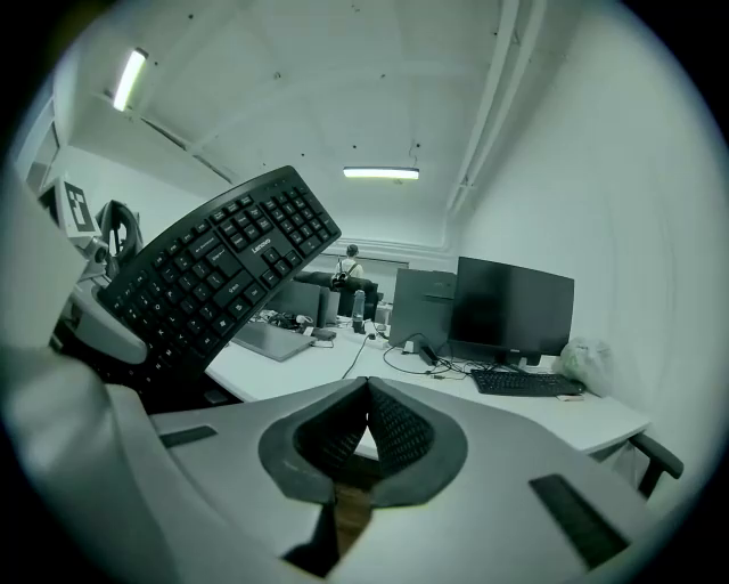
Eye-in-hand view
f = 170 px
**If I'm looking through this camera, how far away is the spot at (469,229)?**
9.4 feet

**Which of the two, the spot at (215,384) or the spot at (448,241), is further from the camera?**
the spot at (448,241)

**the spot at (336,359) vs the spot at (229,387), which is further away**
the spot at (336,359)

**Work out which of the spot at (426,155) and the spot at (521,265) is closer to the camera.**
the spot at (521,265)

